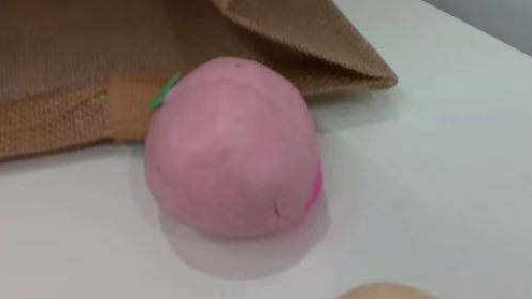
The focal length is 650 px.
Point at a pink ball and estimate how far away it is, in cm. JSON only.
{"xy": [233, 160], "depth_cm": 21.0}
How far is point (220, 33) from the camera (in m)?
0.319
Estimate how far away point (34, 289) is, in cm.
21.6
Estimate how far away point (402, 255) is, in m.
0.227
